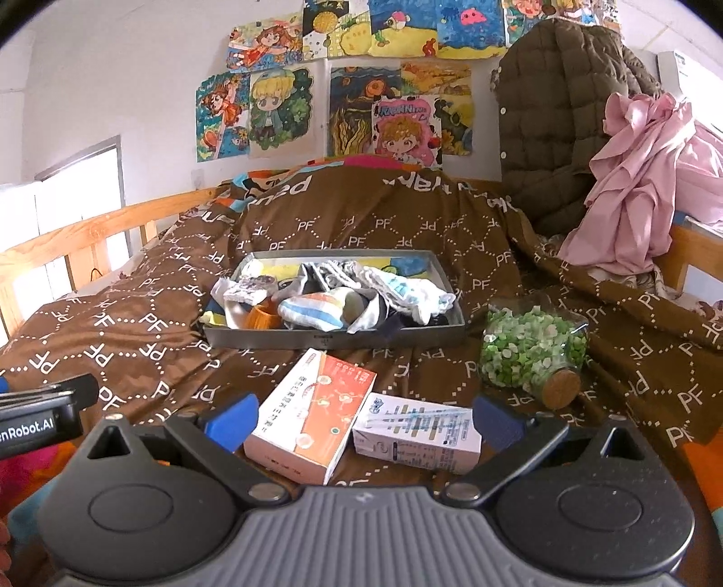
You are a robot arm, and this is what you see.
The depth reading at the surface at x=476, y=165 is 110.4 cm.
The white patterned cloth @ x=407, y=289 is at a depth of 44.1 cm.
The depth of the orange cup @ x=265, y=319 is 42.0 cm.
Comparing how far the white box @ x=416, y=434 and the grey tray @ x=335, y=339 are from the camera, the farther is the grey tray.
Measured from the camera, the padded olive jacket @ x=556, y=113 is 63.6 cm away.
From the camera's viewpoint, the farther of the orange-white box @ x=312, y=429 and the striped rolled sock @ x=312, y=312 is the striped rolled sock.
